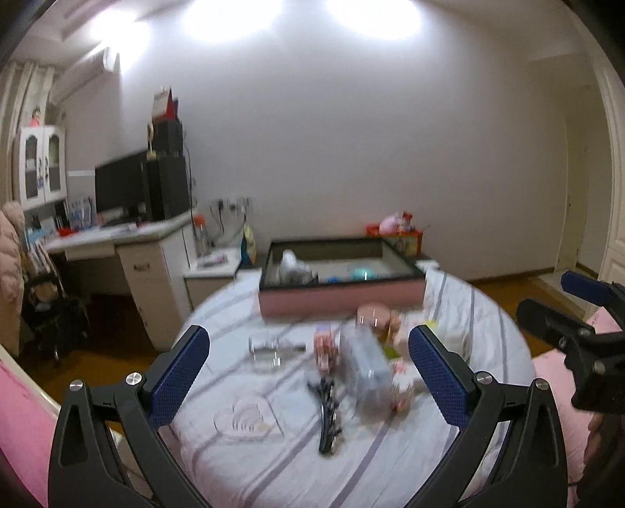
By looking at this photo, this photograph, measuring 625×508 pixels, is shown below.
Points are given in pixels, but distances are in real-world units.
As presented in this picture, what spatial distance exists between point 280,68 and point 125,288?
6.948ft

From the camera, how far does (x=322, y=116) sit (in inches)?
51.32

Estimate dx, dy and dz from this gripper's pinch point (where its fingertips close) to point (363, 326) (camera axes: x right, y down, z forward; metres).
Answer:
(0.063, 0.042, 0.123)

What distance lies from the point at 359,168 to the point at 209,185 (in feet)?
3.177

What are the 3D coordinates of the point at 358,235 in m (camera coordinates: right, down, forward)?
(0.343, -0.149, 1.581)

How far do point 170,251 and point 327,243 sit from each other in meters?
0.880

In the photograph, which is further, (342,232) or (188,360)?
(342,232)

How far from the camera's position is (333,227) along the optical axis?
1.555 meters

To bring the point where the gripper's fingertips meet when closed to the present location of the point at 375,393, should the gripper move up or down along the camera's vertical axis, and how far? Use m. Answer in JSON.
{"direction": "down", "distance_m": 0.090}

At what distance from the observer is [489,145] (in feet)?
4.501

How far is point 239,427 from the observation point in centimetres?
18.5

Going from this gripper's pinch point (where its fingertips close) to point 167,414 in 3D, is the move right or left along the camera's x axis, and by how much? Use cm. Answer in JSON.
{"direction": "left", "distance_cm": 4.8}

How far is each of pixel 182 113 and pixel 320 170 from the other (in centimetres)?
101.2

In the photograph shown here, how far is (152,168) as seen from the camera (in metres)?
1.035

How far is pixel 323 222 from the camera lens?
5.060 ft

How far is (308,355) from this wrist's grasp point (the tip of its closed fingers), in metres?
0.185

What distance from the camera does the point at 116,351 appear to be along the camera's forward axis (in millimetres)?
1128

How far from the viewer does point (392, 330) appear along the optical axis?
283 millimetres

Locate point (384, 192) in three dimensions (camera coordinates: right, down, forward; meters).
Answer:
(0.514, -0.430, 1.490)

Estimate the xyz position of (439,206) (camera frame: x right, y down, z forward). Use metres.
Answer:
(0.970, -0.367, 1.538)

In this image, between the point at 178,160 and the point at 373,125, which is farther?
the point at 373,125

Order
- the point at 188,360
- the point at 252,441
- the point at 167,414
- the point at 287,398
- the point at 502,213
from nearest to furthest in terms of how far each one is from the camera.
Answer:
1. the point at 167,414
2. the point at 188,360
3. the point at 252,441
4. the point at 287,398
5. the point at 502,213

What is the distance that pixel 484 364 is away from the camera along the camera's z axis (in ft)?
0.742

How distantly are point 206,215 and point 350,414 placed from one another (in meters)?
1.513

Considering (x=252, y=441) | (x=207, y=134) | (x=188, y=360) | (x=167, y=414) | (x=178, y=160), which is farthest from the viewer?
(x=207, y=134)

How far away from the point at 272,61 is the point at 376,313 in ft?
5.246

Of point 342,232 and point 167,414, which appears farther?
point 342,232
